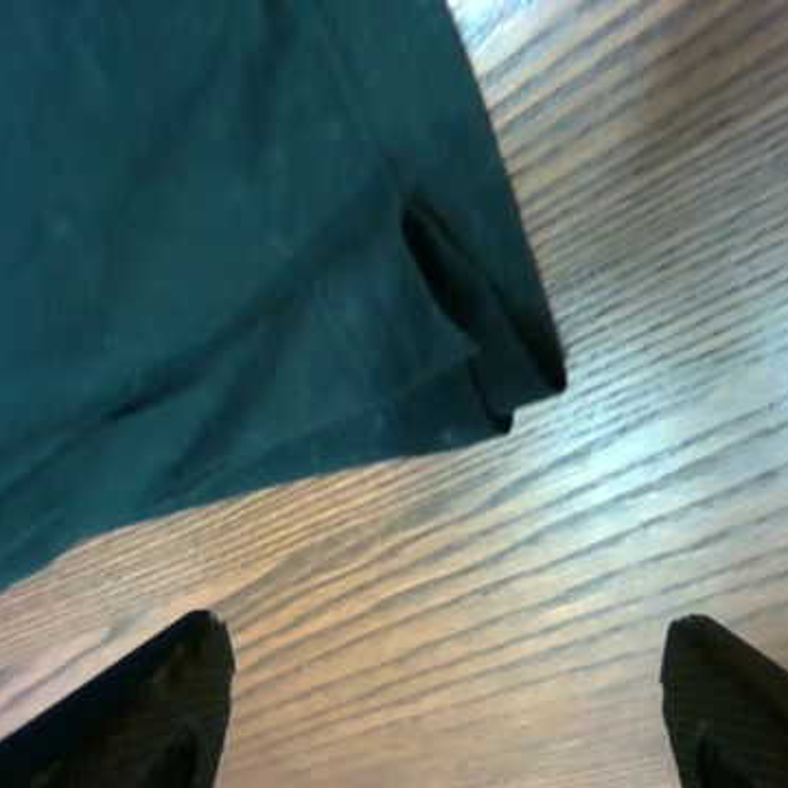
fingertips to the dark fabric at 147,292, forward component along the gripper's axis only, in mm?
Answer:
81 mm
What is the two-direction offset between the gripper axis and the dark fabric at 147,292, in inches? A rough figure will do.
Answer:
left by 3 in, up by 1 in
